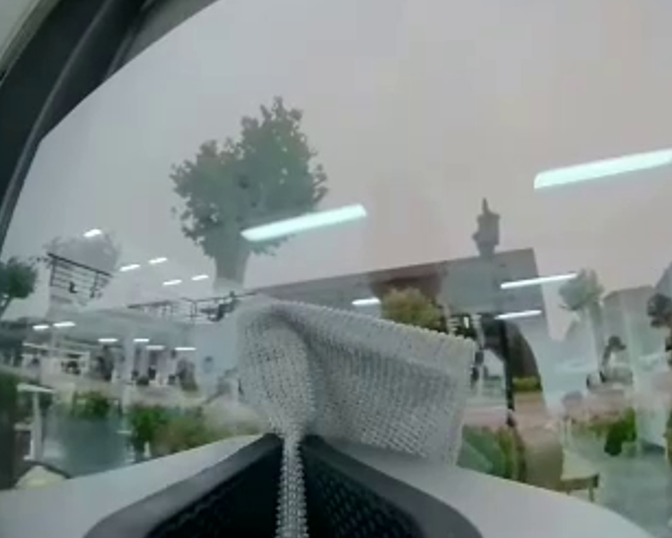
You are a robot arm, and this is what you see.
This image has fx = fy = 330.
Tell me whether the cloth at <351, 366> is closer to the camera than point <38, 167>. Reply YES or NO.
YES
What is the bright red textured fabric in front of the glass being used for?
The textured fabric is light grey, not red, and its use isn't clear from the photo.
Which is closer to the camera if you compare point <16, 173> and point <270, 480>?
point <270, 480>
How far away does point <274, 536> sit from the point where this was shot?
7.9 centimeters
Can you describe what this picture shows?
A gripper with dark fingertips is in front of a large glass surface, with a tree, plants and reflected ceiling lights visible in the glass.
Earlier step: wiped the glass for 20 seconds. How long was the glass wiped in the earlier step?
20 seconds
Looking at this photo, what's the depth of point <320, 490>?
8.3 centimeters
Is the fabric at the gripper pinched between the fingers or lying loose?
Pinched between the fingers
